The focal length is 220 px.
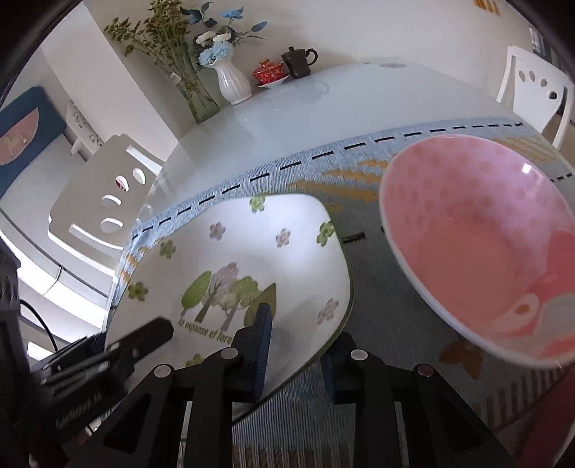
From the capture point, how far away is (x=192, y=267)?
0.568 feet

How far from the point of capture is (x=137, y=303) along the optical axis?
15.5 centimetres

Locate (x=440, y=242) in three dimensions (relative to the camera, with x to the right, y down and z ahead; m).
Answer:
(0.111, -0.009, 0.135)

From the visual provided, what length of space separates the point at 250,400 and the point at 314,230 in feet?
0.333

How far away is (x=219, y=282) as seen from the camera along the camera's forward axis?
16.1cm

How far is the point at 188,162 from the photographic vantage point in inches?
15.61

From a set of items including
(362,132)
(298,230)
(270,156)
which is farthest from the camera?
(270,156)

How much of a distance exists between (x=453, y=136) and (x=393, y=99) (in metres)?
0.262

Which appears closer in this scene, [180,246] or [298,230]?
[298,230]

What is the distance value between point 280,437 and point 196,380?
0.287 ft

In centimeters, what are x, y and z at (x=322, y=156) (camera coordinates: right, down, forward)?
(3.8, -11.6, 24.0)

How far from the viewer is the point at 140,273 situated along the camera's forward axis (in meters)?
0.169

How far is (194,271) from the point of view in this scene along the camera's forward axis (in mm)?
171

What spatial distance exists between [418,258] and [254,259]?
0.381ft

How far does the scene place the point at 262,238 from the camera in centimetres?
16.0

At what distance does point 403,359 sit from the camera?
0.110 meters

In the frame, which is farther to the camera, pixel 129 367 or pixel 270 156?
pixel 270 156

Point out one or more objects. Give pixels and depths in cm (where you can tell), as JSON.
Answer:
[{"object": "dark mug", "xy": [298, 63]}, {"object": "pink bowl", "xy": [482, 252]}, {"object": "red lidded cup", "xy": [268, 72], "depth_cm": 49.4}, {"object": "plate", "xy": [252, 259], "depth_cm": 15.9}]
